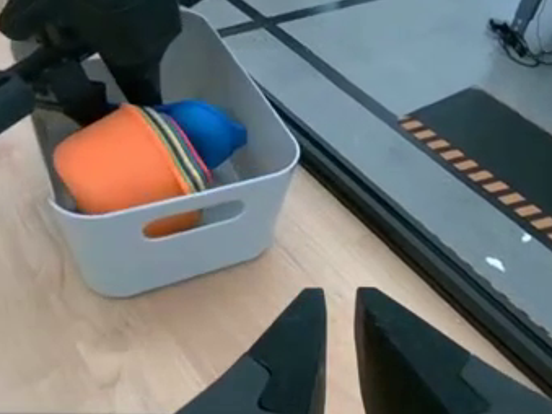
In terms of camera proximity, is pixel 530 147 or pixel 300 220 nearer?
pixel 300 220

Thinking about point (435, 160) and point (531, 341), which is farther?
point (435, 160)

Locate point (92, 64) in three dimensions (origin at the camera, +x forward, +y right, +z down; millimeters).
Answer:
(353, -122, -94)

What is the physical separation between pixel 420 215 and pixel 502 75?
0.99 metres

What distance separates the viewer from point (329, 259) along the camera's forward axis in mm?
354

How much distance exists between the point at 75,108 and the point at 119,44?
2.07 inches

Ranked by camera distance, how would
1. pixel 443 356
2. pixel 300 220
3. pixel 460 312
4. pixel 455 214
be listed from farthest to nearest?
pixel 455 214
pixel 300 220
pixel 460 312
pixel 443 356

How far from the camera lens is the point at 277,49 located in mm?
2142

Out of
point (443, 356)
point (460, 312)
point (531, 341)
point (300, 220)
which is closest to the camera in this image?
point (443, 356)

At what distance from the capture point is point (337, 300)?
1.086ft

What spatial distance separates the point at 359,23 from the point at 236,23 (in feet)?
1.81

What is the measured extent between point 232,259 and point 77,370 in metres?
0.11

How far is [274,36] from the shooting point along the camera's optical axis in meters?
2.21

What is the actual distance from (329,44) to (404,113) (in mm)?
507

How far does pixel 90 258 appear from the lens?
0.28 m

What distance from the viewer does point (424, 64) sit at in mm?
2179

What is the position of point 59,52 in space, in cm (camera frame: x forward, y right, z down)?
(30.2, -12.3, -8.7)

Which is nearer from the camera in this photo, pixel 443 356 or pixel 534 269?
pixel 443 356

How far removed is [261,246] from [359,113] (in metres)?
1.63

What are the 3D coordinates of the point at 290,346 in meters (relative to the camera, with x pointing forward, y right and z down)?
(0.077, 0.002, 0.020)

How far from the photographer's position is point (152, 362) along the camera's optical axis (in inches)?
11.40

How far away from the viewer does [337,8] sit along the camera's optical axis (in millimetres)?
2445

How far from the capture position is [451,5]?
2595 mm
